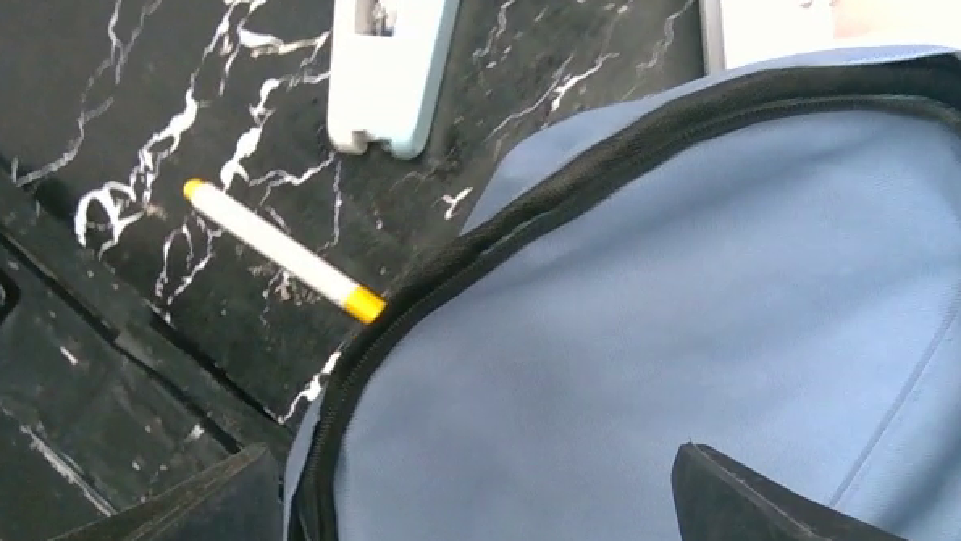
(1) Distance from the jaw tips to the student bag @ (706, 265) along the approach axis?
Solution: ~0.075 metres.
(2) Check whether the student bag @ (706, 265) lies right of the TCP.
Solution: Yes.
